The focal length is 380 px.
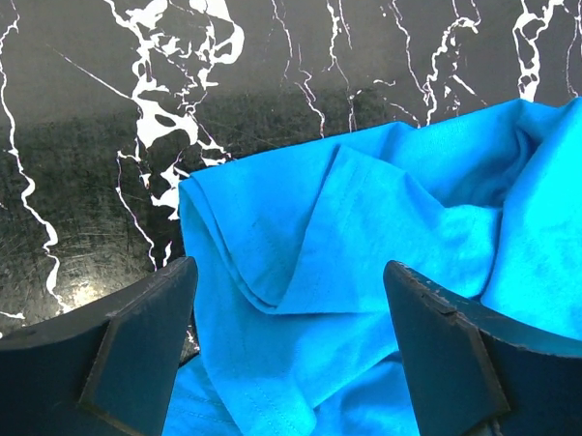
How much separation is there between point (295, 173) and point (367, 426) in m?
0.13

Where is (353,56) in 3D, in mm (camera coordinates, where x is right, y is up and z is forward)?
(34, 87, 202)

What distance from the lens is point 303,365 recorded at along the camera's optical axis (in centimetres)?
17.1

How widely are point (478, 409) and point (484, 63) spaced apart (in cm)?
21.5

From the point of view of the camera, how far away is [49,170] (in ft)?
0.55

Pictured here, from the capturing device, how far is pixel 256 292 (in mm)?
172

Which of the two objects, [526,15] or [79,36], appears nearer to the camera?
[79,36]

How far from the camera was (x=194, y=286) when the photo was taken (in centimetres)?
14.6

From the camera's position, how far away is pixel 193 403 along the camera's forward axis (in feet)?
0.57

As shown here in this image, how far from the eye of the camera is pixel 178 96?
180 mm

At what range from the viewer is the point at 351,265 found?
18.2 centimetres

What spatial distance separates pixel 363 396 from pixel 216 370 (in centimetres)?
7.8

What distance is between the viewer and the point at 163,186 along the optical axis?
18.0cm

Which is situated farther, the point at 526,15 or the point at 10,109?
the point at 526,15

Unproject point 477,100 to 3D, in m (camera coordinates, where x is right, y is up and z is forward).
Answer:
(0.112, 0.071, 0.224)

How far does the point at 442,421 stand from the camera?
0.09 metres

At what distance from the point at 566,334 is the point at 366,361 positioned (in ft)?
0.32

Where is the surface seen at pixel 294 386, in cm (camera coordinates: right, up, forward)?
(0.2, -7.5, 16.6)

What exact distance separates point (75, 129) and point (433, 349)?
0.556ft

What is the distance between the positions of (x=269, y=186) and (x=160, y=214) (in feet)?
0.17
